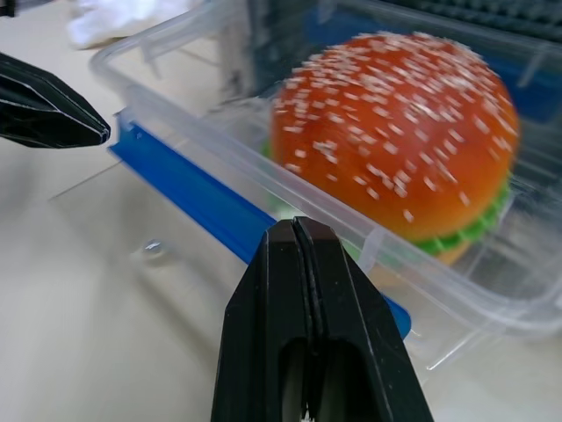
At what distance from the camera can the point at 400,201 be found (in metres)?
0.113

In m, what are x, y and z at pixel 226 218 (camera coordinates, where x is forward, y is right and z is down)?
(0.126, -0.018, 0.003)

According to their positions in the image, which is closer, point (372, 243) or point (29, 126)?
point (372, 243)

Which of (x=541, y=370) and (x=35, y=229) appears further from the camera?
(x=35, y=229)

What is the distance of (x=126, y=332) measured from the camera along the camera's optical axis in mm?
166

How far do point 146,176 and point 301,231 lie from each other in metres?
0.095

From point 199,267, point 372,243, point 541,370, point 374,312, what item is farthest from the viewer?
point 199,267

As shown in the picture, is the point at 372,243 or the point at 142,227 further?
the point at 142,227

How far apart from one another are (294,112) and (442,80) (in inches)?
2.16

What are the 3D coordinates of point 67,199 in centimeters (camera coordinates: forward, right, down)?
(23.3, -14.1, -0.6)

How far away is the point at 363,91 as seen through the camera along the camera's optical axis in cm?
12.9

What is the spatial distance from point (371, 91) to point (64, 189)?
8.48 inches

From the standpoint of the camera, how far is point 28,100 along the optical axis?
131mm

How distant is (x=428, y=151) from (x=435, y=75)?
0.032 meters

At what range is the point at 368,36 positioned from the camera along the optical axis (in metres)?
0.147

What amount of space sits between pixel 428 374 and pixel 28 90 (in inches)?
7.66

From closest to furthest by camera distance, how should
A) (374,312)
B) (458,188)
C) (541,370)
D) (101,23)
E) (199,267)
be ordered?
(374,312), (458,188), (541,370), (199,267), (101,23)

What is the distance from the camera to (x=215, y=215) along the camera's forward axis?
12.9 centimetres

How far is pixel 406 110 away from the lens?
0.122 m

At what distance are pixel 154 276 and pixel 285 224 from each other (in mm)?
124

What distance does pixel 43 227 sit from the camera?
8.45 inches

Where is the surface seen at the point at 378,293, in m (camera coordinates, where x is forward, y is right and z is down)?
(0.066, 0.020, 0.016)

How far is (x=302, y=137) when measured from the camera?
0.424 feet
